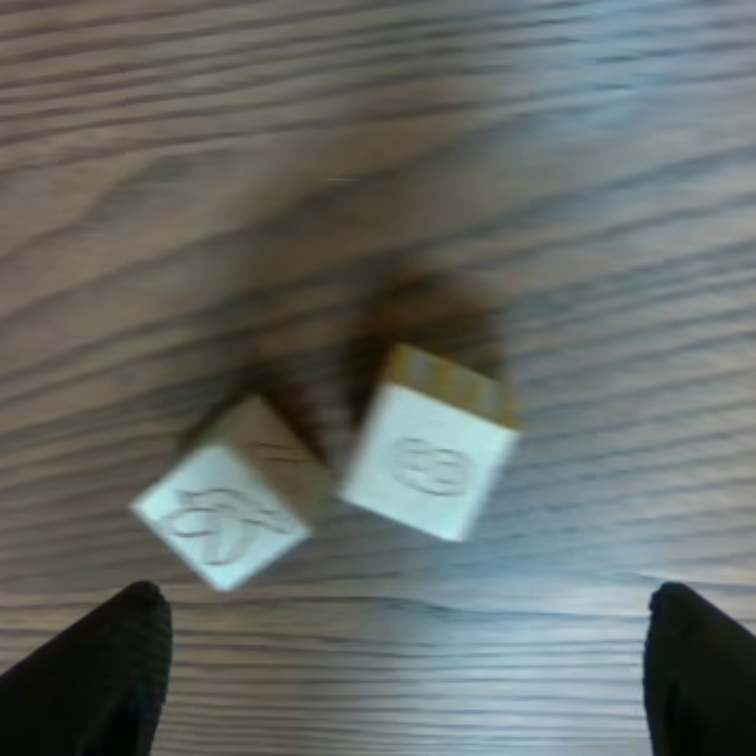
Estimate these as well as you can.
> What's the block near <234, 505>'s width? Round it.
about 4 cm
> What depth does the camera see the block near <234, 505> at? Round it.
about 15 cm
